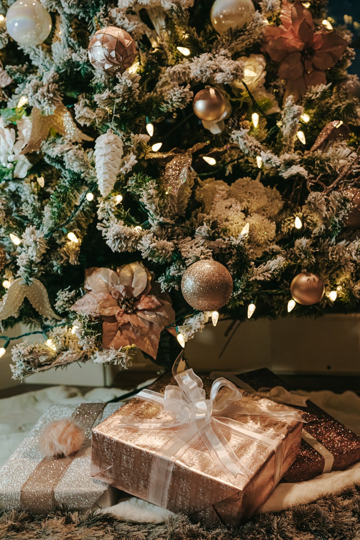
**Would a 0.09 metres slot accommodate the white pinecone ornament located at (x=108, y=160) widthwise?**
yes

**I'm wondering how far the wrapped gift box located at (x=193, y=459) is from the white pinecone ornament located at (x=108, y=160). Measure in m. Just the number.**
0.520

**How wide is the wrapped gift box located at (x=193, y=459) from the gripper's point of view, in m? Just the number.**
0.332

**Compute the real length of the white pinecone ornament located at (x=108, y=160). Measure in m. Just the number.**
0.118

